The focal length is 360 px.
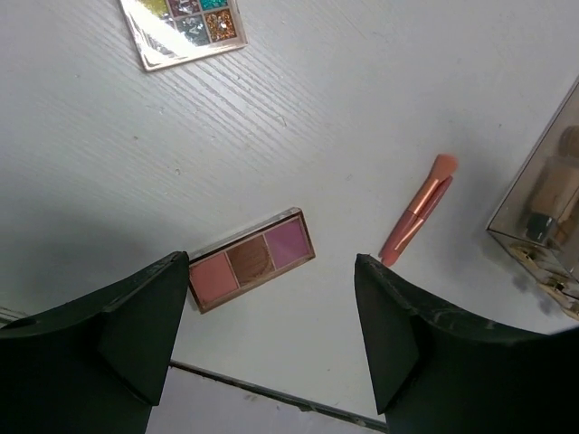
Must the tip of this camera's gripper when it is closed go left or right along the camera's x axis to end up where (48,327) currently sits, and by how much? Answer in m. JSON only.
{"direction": "left", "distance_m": 0.042}

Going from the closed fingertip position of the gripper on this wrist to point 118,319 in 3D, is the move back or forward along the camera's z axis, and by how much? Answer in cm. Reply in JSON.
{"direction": "back", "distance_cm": 6.1}

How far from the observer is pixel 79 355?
0.235 feet

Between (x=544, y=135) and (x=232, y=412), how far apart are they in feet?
1.45

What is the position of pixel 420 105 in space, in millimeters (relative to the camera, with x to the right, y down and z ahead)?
(124, -104, 318)

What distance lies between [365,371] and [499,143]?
0.916 ft

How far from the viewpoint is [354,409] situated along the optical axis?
0.38 metres

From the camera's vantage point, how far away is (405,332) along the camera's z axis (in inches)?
3.40

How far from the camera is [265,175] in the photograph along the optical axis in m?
0.28

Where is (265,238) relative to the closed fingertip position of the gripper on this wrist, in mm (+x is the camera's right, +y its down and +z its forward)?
(-8, -3, 132)

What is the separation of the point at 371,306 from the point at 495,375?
6.8cm

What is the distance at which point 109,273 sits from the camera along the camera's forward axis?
0.806ft

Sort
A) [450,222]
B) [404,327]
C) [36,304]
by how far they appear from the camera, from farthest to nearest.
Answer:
[450,222], [36,304], [404,327]

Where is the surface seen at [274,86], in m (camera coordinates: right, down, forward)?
(-0.006, -0.099, 0.261)

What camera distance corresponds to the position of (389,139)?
31.3cm

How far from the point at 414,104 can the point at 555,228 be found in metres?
0.23

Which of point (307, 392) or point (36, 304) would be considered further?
point (307, 392)

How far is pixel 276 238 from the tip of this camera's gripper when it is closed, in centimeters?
13.5

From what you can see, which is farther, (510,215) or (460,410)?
(510,215)

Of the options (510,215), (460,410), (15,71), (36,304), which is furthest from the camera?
(510,215)

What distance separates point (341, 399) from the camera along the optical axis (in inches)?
14.47

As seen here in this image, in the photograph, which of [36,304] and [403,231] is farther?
[403,231]

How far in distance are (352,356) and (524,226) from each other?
0.25 metres

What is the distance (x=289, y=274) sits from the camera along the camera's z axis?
305 millimetres

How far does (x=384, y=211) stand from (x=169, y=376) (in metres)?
0.23

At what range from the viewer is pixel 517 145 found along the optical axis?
15.07 inches

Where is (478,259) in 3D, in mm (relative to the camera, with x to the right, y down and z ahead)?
(223, 44, 403)
